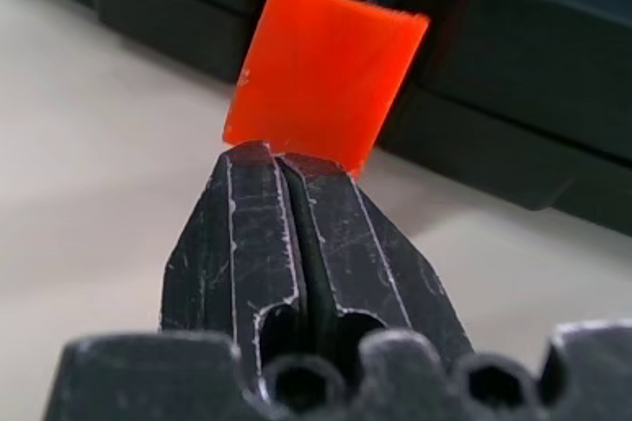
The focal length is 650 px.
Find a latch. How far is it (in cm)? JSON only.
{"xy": [327, 72], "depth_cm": 11.2}
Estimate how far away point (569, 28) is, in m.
0.11
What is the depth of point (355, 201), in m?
0.07
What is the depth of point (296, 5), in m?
0.11
